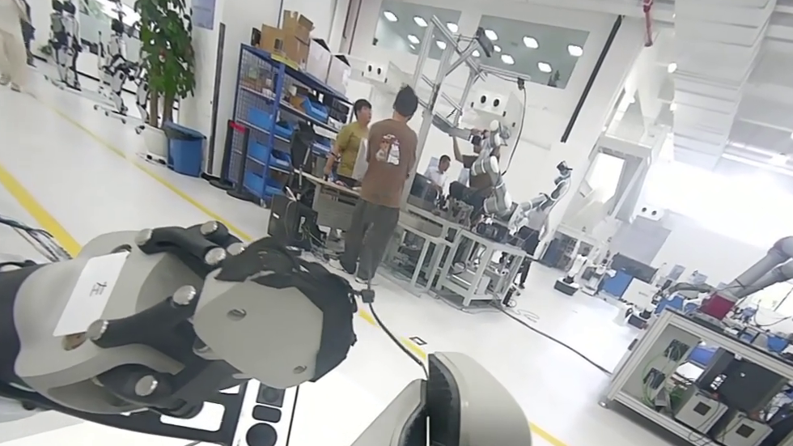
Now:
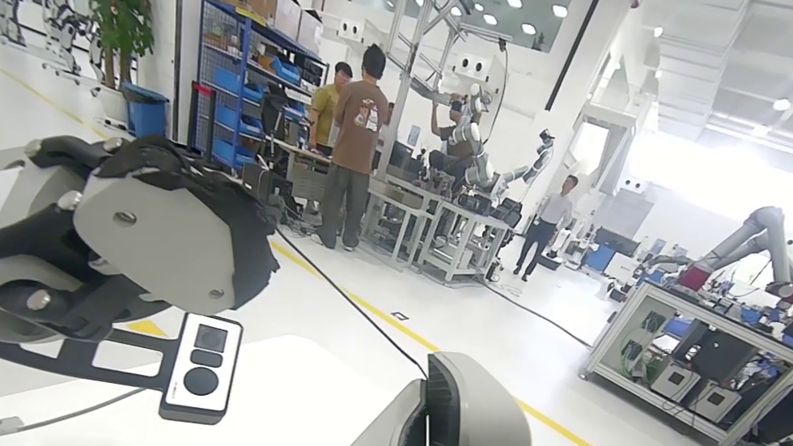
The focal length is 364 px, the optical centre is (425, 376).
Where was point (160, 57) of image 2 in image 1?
[200, 98]
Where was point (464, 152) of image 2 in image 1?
[483, 183]
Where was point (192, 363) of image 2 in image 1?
[253, 419]
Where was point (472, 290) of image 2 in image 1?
[489, 315]
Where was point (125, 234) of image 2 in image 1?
[234, 327]
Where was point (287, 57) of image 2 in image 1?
[316, 97]
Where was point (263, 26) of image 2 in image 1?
[295, 70]
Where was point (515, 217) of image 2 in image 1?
[533, 244]
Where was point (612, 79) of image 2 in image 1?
[627, 112]
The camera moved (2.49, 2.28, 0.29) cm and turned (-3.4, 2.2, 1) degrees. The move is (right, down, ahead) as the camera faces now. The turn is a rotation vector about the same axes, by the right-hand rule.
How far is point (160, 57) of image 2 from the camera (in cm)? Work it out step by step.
Same point in image 1: (200, 98)
Lens distortion: small
Without the rotation = (200, 98) rotated by (3.4, -2.2, -1) degrees = (163, 59)
Disparity in x = 163 - 160 = 3 px, too small to triangulate
Estimated depth: about 402.2 cm
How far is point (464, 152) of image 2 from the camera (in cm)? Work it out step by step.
Same point in image 1: (483, 183)
Lens distortion: small
Without the rotation = (483, 183) rotated by (3.4, -2.2, -1) degrees = (467, 155)
Disparity in x = 467 - 464 = 3 px, too small to triangulate
Estimated depth: about 376.4 cm
